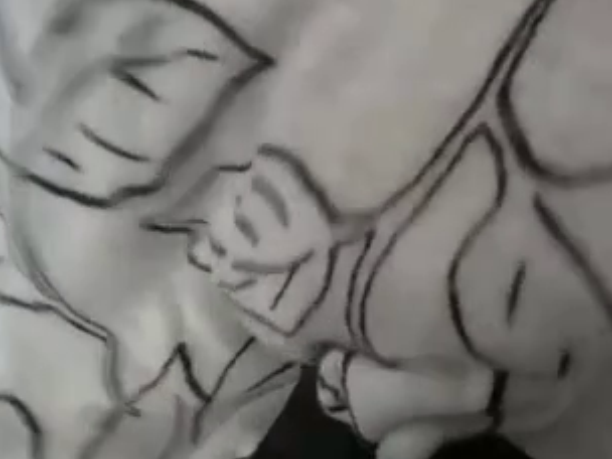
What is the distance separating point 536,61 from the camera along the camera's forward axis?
0.294 feet

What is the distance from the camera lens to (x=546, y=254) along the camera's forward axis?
0.087 m

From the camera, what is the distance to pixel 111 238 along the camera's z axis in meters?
0.127

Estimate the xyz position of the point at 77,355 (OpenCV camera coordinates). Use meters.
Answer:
(-0.047, 0.026, 0.131)

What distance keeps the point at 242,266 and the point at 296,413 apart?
0.091ft

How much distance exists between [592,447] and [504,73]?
59mm

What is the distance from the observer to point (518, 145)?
89mm

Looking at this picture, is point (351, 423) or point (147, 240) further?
point (147, 240)

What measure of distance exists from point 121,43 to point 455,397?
0.089 metres

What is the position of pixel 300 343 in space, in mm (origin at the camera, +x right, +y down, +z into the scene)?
(-1, 17, 97)

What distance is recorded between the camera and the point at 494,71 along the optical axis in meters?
0.091

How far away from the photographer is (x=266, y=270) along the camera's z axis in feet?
0.327

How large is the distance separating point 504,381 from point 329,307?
26 mm

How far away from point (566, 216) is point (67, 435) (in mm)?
103

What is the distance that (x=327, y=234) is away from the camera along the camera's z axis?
0.095 metres

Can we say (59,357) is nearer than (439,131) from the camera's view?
No

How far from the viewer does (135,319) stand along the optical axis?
127 mm

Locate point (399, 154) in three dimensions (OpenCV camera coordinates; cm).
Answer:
(1.3, -1.0, 9.3)

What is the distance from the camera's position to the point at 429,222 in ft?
0.297

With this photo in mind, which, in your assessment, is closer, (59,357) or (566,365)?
(566,365)

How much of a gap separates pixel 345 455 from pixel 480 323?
2.9 cm
